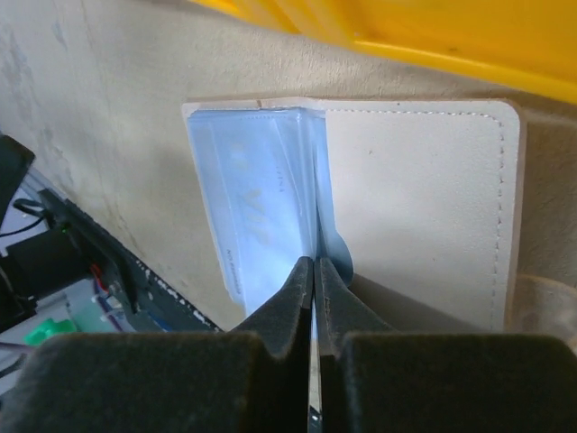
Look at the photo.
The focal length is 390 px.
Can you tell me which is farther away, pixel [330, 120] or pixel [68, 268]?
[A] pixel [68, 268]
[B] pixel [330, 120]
[A] pixel [68, 268]
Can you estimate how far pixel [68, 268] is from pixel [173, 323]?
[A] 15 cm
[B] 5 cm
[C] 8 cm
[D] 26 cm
[A] 15 cm
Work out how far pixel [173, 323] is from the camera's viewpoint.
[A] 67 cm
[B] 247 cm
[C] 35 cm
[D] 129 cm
[C] 35 cm
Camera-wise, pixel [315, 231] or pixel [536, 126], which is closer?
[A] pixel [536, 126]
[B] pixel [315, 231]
[A] pixel [536, 126]
